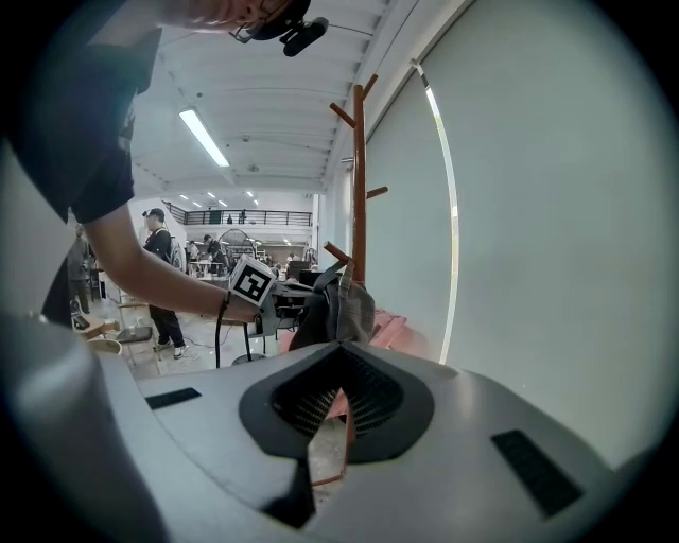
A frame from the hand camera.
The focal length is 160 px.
[INFO] camera-nearest of the stand at (359, 179) and point (309, 281): stand at (359, 179)
[INFO] estimated depth of point (268, 196) (centimeters): 381
[INFO] point (219, 153) depth from viewpoint (centimeters): 163
[INFO] camera-to-point (306, 216) distance (centimeters): 407
[INFO] 3D distance between point (432, 224) and point (268, 196) (centimeters): 420
[INFO] nearer to lens (point (389, 220) / point (432, 224)): point (432, 224)
